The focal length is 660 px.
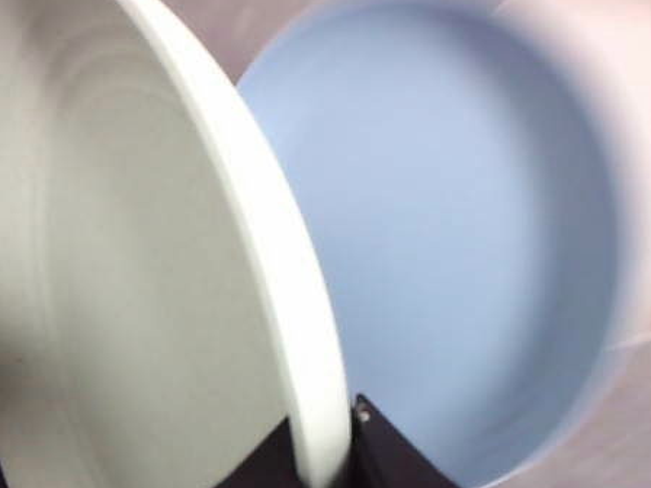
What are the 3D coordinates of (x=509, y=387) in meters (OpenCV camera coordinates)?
(0.070, 0.054, 0.247)

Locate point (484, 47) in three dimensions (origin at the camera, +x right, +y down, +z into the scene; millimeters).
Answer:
(58, -72, 247)

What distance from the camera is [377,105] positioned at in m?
0.29

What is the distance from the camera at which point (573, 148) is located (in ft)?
0.75

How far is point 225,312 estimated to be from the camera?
0.16 m

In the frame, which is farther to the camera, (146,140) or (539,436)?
(539,436)

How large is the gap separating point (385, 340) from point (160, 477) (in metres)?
0.12

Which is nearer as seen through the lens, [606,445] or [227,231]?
[227,231]

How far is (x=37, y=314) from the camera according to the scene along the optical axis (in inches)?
8.91

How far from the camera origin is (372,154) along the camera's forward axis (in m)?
0.29

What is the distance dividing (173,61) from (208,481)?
0.12 metres

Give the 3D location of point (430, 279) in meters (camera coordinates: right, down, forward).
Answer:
(0.044, 0.015, 0.275)

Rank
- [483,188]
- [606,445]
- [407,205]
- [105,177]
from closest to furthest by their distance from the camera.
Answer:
1. [105,177]
2. [483,188]
3. [407,205]
4. [606,445]

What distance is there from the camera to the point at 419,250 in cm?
27.8

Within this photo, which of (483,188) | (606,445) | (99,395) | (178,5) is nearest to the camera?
(99,395)

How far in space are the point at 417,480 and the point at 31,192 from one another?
169 mm

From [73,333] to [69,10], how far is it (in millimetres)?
105

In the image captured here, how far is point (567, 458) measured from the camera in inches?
14.48

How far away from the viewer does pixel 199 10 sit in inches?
19.94

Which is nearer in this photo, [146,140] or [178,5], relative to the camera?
[146,140]

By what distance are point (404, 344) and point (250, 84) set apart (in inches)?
5.26

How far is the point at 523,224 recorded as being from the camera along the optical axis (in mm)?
251

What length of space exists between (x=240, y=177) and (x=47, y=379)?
0.540 feet
